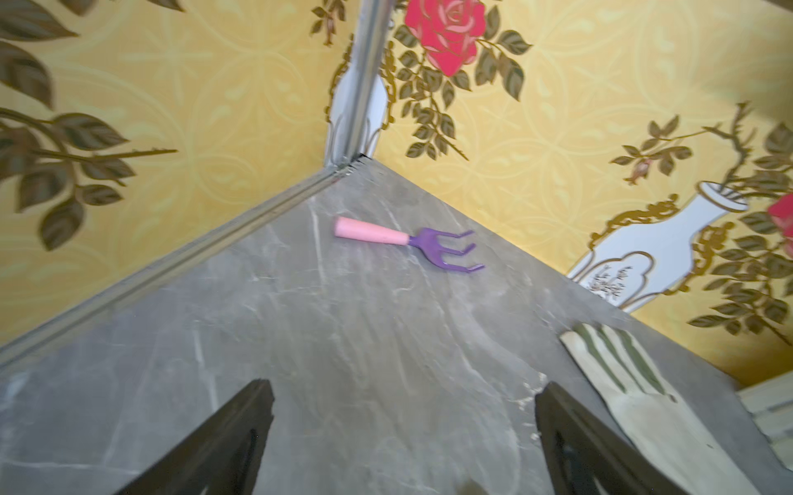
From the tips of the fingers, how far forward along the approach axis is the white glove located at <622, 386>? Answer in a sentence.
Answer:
The remaining forward travel before the fingers are even with the white glove located at <622, 386> is 16.1 centimetres.
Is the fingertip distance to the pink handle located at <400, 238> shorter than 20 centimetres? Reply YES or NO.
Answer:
NO.
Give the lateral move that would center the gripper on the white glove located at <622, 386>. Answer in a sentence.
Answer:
The lateral move that lines the hand up with the white glove located at <622, 386> is 27.2 centimetres to the right.
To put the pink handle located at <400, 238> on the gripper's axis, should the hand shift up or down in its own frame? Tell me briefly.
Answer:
The gripper should go down.
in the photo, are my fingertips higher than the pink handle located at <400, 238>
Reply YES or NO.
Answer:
NO.
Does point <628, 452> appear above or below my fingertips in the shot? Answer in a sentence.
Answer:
Point <628, 452> appears below the fingertips in the shot.
